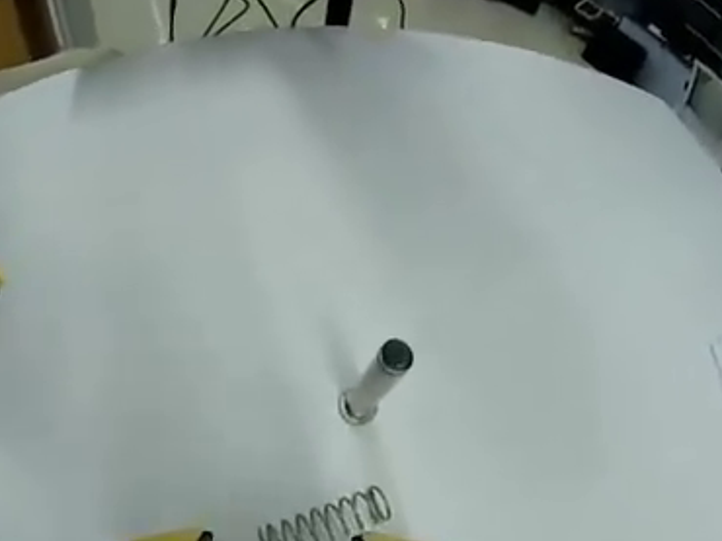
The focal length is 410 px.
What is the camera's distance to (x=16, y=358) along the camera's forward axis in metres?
0.148

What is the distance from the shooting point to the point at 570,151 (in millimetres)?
365

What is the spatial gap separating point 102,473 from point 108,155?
0.207 m

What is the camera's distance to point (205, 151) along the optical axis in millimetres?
250

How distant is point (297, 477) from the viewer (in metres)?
0.152

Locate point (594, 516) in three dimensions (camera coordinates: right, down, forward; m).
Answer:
(0.136, 0.119, 0.170)

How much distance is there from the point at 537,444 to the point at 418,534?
3.11 inches

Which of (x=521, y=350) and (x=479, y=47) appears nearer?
(x=521, y=350)

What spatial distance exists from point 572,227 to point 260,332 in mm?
246

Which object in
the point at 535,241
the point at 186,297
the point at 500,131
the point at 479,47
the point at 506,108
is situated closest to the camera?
the point at 186,297

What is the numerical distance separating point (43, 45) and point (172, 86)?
1927 millimetres

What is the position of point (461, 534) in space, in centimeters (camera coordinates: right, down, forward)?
(5.0, 11.1, 15.2)

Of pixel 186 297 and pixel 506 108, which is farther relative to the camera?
pixel 506 108

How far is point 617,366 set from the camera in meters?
0.229

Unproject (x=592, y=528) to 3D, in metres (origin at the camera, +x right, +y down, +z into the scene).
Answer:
(0.134, 0.124, 0.166)

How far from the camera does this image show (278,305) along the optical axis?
0.195 meters

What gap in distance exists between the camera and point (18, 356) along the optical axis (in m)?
0.149

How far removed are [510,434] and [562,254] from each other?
0.142m

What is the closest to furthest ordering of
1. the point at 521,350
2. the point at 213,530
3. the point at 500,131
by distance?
the point at 213,530
the point at 521,350
the point at 500,131

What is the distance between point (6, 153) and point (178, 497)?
293 mm

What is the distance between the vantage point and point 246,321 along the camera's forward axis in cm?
18.7

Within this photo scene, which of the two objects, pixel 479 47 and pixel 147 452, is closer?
pixel 147 452

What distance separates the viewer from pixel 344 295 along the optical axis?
0.206 meters
